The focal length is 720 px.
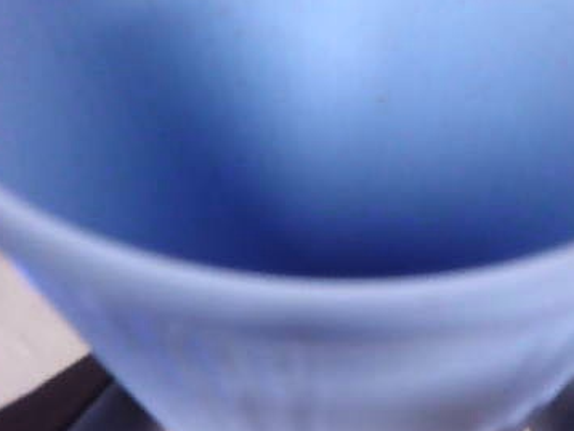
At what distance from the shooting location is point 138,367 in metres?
0.077

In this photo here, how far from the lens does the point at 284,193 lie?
140 millimetres

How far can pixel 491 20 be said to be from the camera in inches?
4.05

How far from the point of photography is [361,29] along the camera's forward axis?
11.5cm

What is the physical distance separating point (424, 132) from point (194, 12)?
4.4 cm

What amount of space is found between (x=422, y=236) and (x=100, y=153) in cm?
6.7

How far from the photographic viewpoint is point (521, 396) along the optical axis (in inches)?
3.09

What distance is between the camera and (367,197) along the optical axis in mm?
141

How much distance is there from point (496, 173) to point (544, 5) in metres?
0.031

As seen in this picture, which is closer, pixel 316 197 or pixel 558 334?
pixel 558 334

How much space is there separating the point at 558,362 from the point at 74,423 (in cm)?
6.1

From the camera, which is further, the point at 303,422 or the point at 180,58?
the point at 180,58

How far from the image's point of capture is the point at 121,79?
102mm

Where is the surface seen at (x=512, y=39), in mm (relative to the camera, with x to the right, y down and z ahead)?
(33, -26, 102)

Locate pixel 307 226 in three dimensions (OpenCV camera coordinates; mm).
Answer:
(4, 2, 148)

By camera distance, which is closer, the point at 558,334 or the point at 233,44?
the point at 558,334

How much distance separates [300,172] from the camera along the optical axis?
0.137m

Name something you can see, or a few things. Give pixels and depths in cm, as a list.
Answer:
- empty cup (353,128): 12.9 cm
